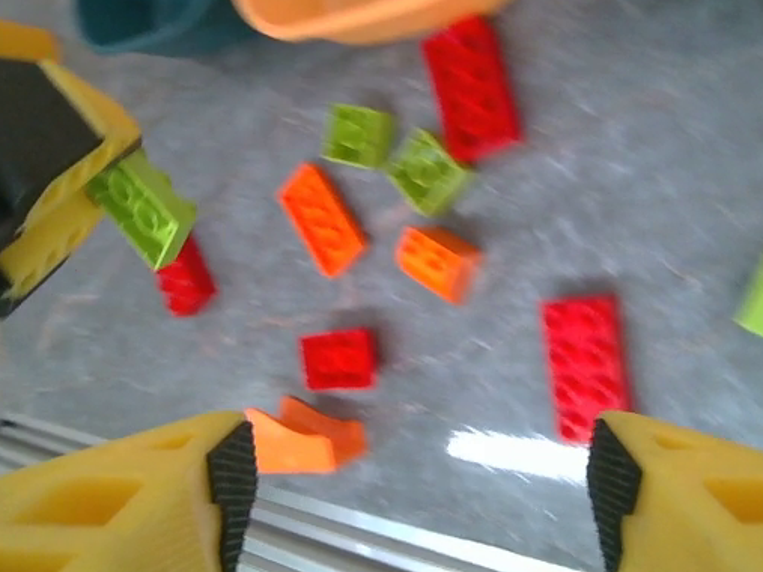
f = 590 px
The side-to-side move that centers the gripper on the orange wedge is 0.067 m to the left.
Compared with the fingertips, the red lego sits off to the side by 0.073 m to the right.
In this image, the depth of the red lego is roughly 0.256 m.
Projected onto the approach axis, the distance from the fingertips to the orange wedge comes to 0.176 m.
